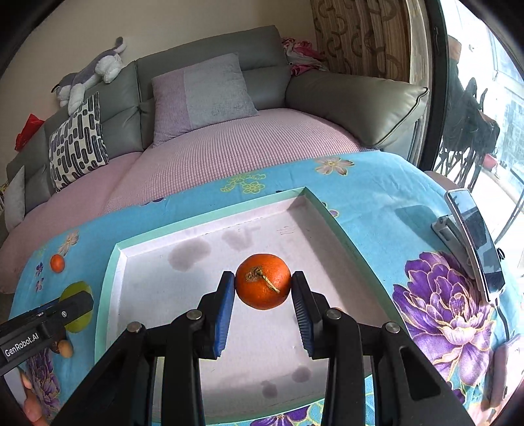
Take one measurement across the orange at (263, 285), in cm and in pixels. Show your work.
True size ≈ 3.2 cm
Endpoints: (263, 253), (263, 309)
Size in pixels = 309 − 253 = 56 px
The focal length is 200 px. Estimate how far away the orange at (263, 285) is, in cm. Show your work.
Depth = focal length × true size ÷ size in pixels = 200 × 3.2 ÷ 56 = 11.4 cm
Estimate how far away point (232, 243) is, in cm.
24.3
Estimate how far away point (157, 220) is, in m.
0.299
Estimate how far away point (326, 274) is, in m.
0.194
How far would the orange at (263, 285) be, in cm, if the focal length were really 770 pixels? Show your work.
Depth = focal length × true size ÷ size in pixels = 770 × 3.2 ÷ 56 = 44.0 cm
